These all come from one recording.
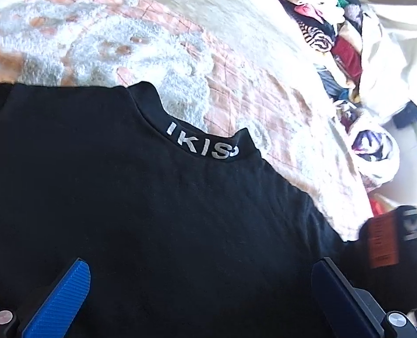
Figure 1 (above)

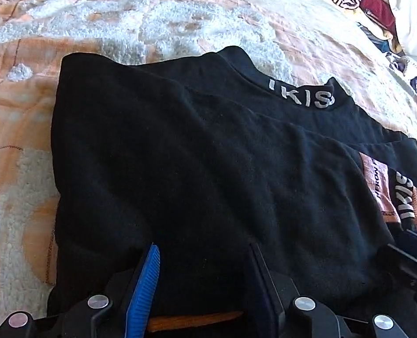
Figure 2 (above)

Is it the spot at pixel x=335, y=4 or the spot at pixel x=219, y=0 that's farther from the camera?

the spot at pixel x=335, y=4

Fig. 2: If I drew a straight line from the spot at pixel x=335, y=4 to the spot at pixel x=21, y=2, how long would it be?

147.2 centimeters

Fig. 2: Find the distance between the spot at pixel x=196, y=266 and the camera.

11.1 centimeters

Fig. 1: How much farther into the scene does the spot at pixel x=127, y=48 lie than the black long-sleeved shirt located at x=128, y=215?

11.1 centimeters

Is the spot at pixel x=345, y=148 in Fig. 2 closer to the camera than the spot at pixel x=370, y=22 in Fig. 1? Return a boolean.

true

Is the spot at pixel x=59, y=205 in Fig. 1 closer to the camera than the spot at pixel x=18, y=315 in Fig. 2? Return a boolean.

false

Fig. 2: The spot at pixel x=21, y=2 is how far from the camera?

21.8 centimeters

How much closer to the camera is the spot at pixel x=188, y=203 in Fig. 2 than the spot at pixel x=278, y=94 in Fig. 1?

39.3 centimeters

